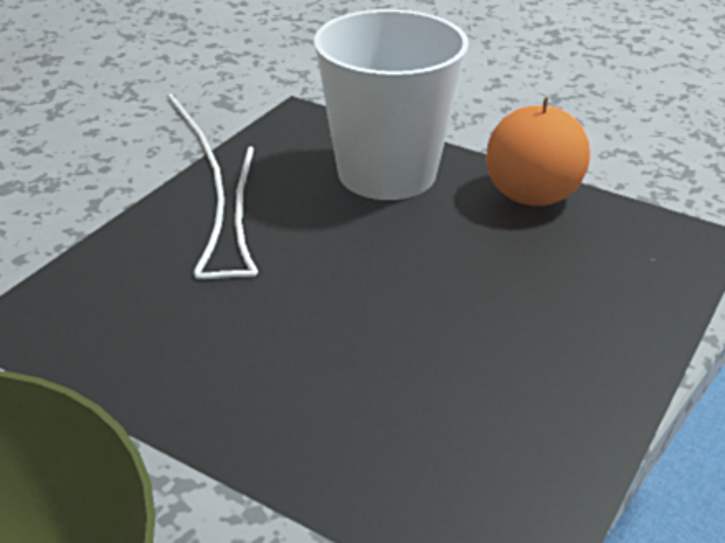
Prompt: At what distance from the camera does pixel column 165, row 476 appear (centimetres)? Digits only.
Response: 40.8

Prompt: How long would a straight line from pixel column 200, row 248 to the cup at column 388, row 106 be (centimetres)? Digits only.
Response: 13.6

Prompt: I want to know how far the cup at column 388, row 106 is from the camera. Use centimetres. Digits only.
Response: 53.3

